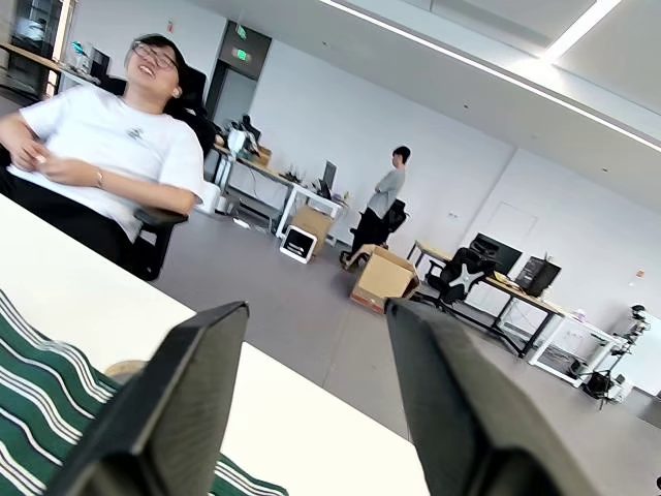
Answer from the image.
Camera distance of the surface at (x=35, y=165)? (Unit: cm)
It's roughly 87.0 centimetres from the lens.
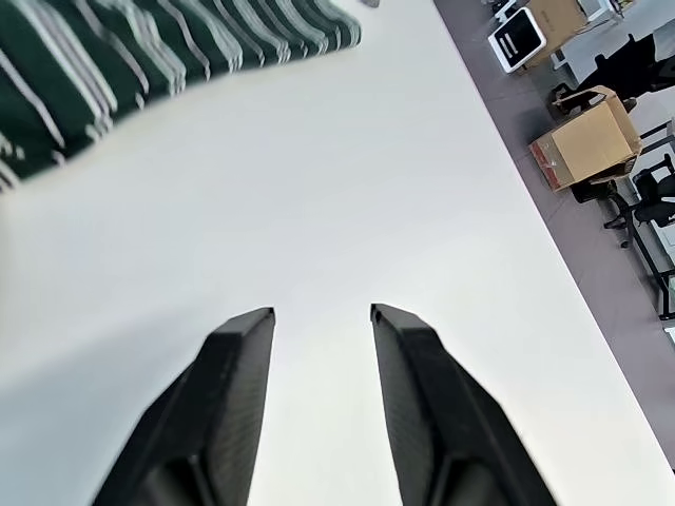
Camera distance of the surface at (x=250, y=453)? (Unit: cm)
It's roughly 7.2 centimetres from the lens.
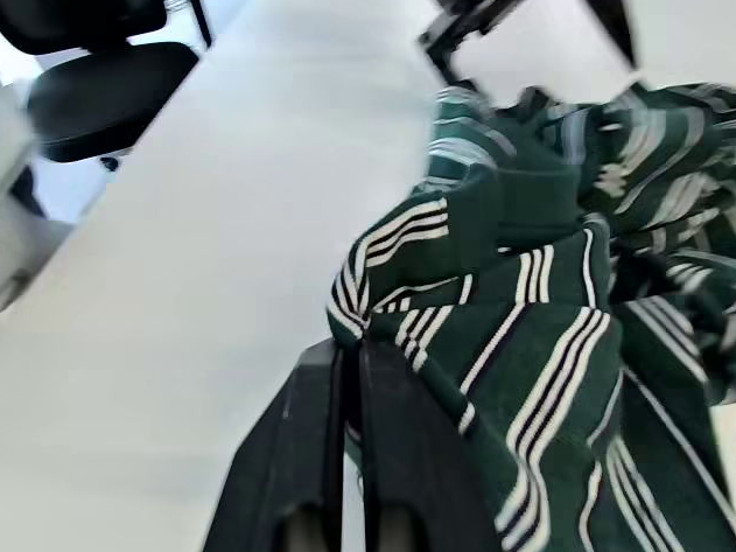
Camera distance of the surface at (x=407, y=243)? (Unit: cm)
It's roughly 10.7 centimetres from the lens.
